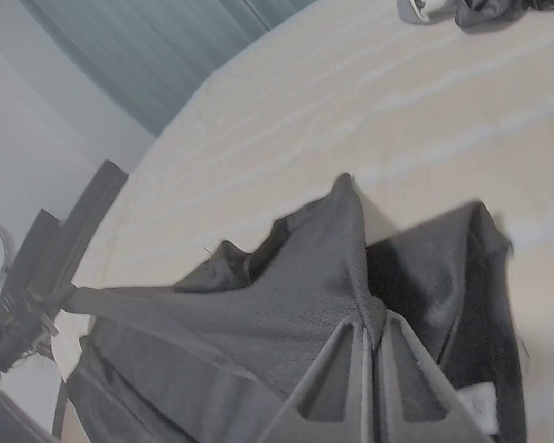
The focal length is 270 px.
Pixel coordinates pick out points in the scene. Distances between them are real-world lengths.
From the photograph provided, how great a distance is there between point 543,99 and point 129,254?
642mm

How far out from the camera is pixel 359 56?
0.312m

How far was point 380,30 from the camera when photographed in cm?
31.7

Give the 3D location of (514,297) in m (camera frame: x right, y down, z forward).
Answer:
(0.099, 0.038, 0.089)

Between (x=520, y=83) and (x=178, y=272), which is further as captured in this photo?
(x=178, y=272)

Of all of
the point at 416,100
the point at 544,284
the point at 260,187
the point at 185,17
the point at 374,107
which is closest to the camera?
the point at 544,284

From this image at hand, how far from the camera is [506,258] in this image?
9.6cm

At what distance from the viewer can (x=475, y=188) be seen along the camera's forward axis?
0.125m

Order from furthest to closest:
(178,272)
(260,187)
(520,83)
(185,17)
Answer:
(185,17) > (178,272) > (260,187) > (520,83)

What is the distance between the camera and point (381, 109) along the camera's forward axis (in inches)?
8.71

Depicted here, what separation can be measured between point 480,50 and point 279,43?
0.677 metres

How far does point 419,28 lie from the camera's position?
25.1cm

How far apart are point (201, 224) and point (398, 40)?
0.340m

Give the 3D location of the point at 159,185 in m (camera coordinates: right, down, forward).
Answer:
(-0.274, -0.075, 0.641)

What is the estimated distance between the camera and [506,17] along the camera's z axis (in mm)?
149

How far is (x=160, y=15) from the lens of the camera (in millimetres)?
1431

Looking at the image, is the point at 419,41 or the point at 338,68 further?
the point at 338,68

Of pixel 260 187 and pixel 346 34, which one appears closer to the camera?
pixel 260 187

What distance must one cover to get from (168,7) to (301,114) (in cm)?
170.0

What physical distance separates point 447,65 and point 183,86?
208.7cm

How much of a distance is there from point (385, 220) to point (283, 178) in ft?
0.440

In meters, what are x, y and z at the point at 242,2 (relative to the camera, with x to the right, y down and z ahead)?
(-0.270, -1.167, 1.252)

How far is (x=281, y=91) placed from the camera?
429 mm
